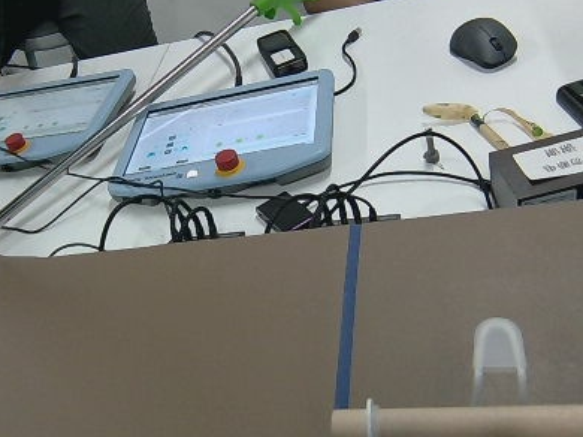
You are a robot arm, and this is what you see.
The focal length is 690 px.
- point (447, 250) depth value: 559 mm.
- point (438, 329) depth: 502 mm.
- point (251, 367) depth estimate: 514 mm.
